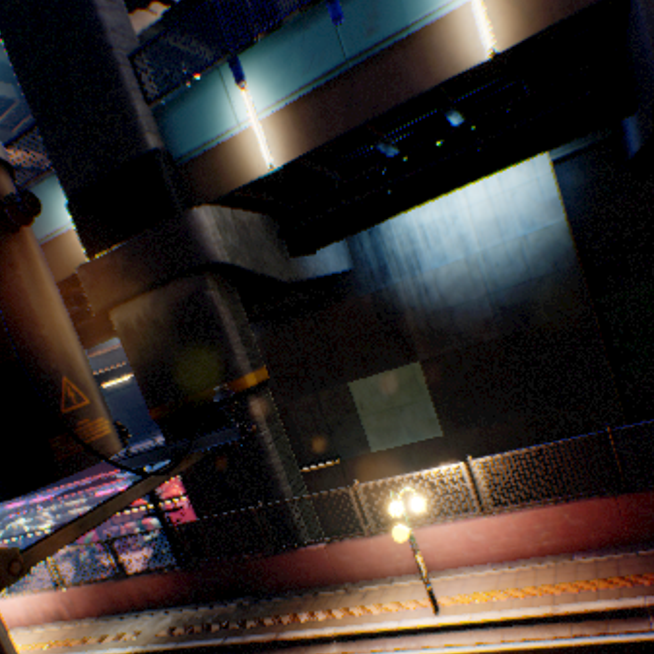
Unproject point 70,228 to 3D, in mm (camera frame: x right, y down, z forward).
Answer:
(-7080, -2623, 17412)

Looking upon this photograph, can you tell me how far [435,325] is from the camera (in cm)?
2322

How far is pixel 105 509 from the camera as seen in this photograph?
325 cm

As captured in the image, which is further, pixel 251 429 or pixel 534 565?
pixel 534 565

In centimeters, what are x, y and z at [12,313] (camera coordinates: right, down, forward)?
(-142, -5, 277)

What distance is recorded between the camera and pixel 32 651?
612 inches

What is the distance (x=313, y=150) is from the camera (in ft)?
48.2

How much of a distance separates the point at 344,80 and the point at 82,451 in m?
12.8

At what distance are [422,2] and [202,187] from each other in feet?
20.1

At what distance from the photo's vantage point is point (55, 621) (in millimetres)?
17085

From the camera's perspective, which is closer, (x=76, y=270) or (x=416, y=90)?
(x=416, y=90)

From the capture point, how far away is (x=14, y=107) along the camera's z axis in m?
40.8

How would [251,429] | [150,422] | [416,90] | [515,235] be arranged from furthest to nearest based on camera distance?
[150,422]
[515,235]
[416,90]
[251,429]

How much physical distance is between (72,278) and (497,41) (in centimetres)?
1326

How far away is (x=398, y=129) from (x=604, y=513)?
1016cm

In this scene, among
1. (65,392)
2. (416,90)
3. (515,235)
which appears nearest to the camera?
(65,392)

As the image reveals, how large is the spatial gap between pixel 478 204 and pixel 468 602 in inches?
575

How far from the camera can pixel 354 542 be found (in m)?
13.1

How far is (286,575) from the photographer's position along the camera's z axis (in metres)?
13.9

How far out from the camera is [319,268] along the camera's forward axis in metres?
20.8

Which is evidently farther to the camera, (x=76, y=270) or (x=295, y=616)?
(x=76, y=270)

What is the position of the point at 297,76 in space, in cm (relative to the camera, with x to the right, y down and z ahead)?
(-68, -529, 1457)

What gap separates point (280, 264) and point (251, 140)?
3.96 metres
